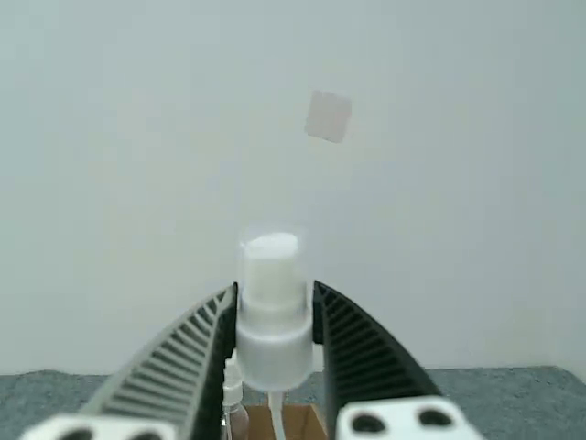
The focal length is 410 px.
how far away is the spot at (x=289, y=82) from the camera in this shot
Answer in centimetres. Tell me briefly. Depth: 51.9 centimetres.
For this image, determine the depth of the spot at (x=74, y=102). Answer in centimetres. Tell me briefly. Approximately 45.5 centimetres.
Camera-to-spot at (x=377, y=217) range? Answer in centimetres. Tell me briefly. 59.8 centimetres or so.
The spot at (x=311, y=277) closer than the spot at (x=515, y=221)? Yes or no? Yes.
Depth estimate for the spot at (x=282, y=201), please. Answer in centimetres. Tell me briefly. Maybe 55.0 centimetres.
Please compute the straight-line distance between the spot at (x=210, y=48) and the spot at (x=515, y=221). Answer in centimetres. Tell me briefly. About 53.9 centimetres.
